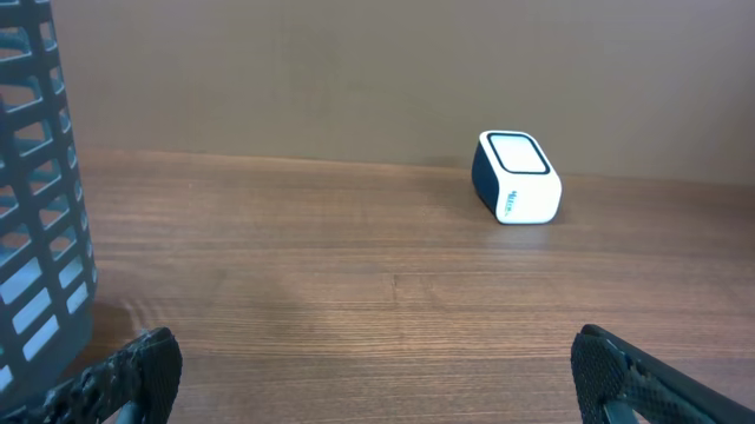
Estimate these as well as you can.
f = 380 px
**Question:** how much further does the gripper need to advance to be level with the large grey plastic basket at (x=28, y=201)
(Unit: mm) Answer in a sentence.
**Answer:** Ignoring sideways offset, the large grey plastic basket at (x=28, y=201) is ahead of the fingertips along the gripper's pointing direction by 110 mm.

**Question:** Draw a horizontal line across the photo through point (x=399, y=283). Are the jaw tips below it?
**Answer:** Yes.

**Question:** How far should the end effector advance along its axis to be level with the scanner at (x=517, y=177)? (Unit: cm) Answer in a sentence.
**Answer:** The fingertips would draw level with the scanner at (x=517, y=177) after a forward move of 38.4 cm.

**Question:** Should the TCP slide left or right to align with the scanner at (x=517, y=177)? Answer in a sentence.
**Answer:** The scanner at (x=517, y=177) is positioned to the gripper's right.

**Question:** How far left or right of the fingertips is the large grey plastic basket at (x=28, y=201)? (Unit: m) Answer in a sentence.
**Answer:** With respect to the gripper tips, the lateral displacement of the large grey plastic basket at (x=28, y=201) is 0.183 m to the left.

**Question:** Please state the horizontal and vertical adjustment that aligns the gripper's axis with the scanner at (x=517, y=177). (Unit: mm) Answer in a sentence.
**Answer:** The alignment correction needed for the scanner at (x=517, y=177) in the end effector's frame is 174 mm to the right and 100 mm down.

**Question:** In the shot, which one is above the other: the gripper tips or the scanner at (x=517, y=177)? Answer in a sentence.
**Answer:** In the shot, the scanner at (x=517, y=177) is above the gripper tips.

